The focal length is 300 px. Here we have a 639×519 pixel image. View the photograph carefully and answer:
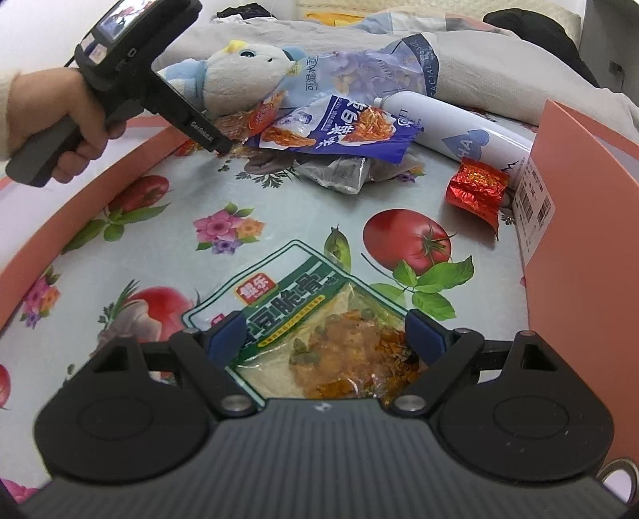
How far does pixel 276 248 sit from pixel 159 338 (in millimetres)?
101

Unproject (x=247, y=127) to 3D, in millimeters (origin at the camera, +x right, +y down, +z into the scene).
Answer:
(-89, -138, 319)

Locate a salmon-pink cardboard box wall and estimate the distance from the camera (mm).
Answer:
(575, 208), 125 mm

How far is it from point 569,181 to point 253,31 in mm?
688

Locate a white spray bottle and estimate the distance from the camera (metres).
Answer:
[459,124], 0.273 metres

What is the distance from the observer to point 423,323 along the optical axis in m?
0.112

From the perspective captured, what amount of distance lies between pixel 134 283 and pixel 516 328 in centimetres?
26.0

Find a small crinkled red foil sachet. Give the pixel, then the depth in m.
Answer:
[477,188], 0.245 m

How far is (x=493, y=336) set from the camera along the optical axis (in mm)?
155

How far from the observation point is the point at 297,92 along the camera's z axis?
35.7 centimetres

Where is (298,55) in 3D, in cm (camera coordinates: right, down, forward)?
(-3.9, -29.3, 38.5)

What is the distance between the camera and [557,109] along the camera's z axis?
15.5 cm

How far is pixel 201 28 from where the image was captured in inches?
22.07

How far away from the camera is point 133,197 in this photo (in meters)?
0.251

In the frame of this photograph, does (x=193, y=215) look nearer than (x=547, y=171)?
No

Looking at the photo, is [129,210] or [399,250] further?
[129,210]

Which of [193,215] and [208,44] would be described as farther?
[208,44]

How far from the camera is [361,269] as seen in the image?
195 millimetres

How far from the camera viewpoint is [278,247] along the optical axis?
8.18 inches

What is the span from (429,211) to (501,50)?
635 millimetres
